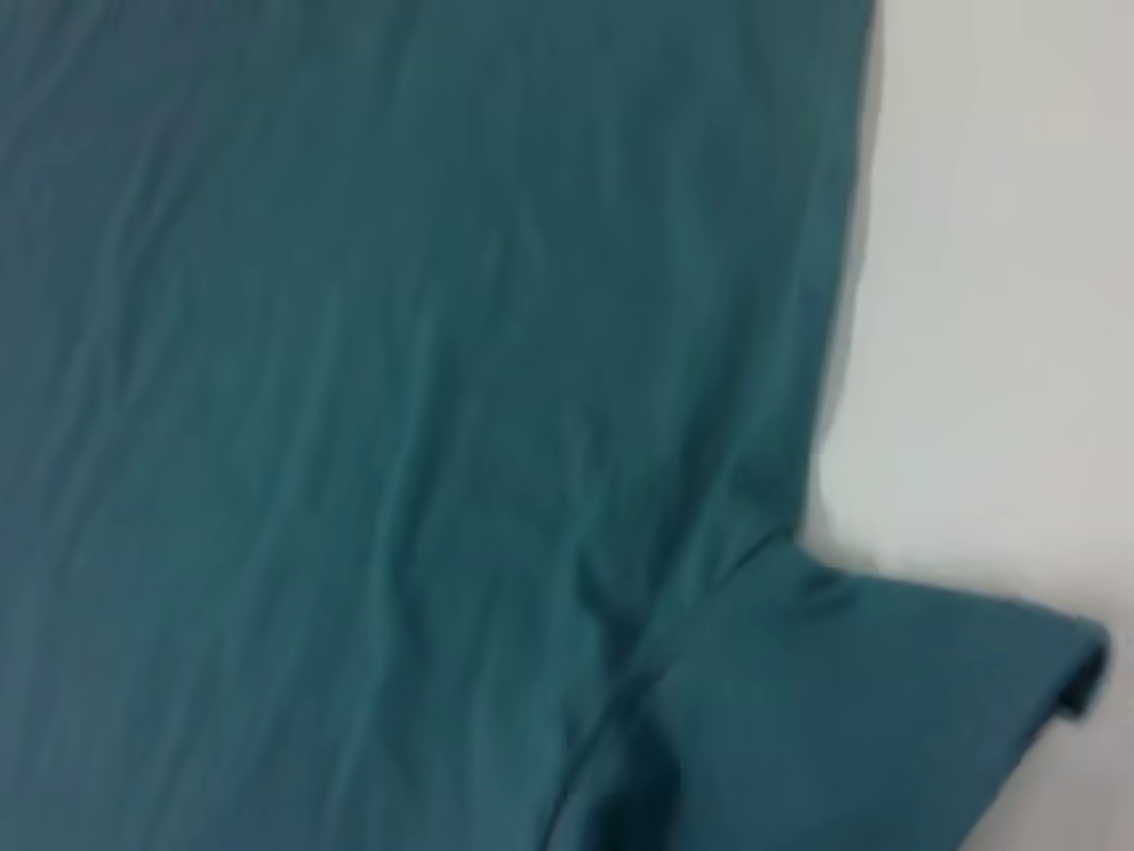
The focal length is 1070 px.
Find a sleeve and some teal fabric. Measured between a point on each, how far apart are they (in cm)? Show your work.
Sleeve: pixel (840, 710), depth ≈ 23.1 cm
Teal fabric: pixel (415, 311), depth ≈ 33.3 cm
Gap in the image plane ≈ 14.4 cm
Depth gap = 33.3 - 23.1 = 10.2 cm
Total distance = √(gap in the image plane² + depth gap²) = √(14.4² + 10.2²) = 17.6 cm
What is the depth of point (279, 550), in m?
0.314
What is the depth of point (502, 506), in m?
0.289
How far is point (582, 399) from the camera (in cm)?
29.4
